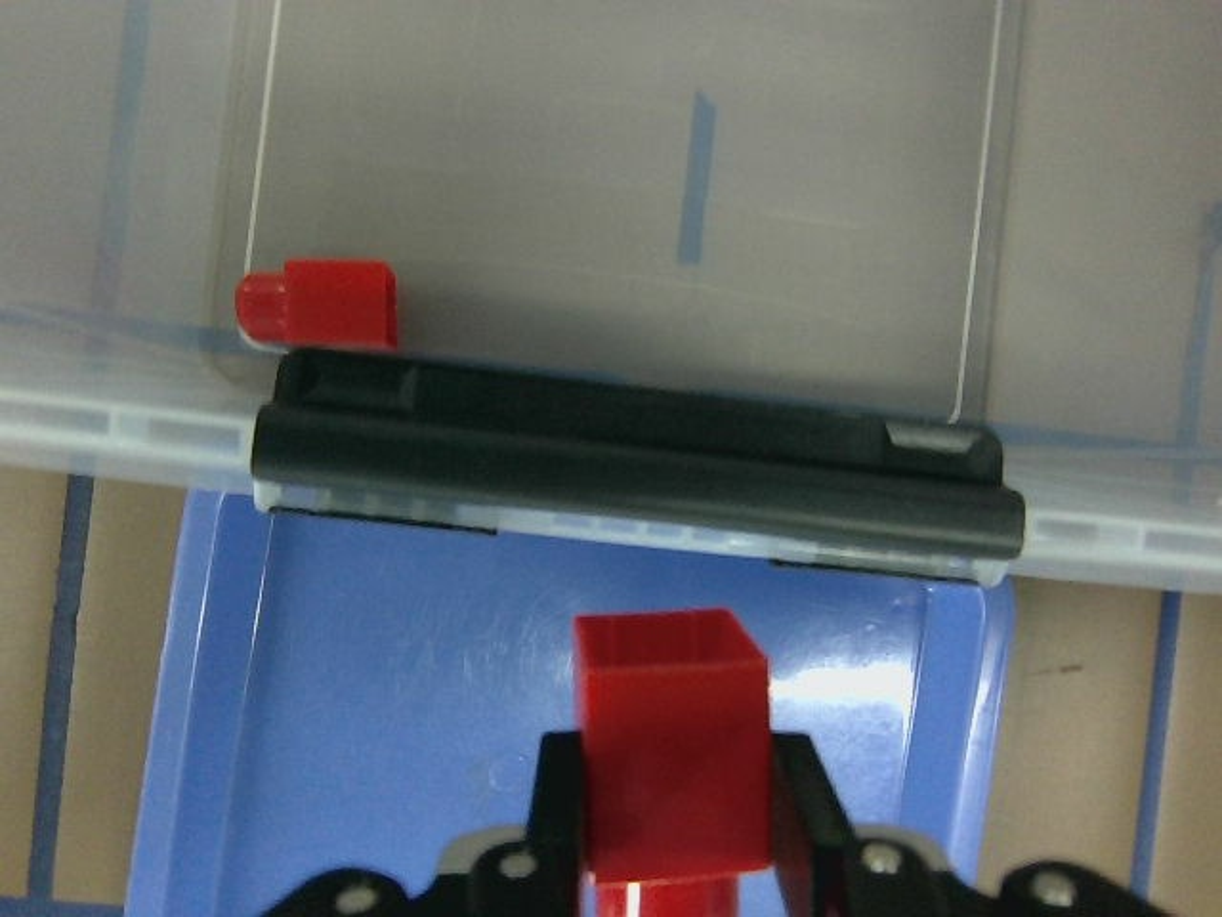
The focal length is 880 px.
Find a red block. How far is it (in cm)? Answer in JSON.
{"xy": [325, 304], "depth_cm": 33.1}
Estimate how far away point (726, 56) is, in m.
0.38
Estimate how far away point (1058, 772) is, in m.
0.40
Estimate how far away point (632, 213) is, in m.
0.38
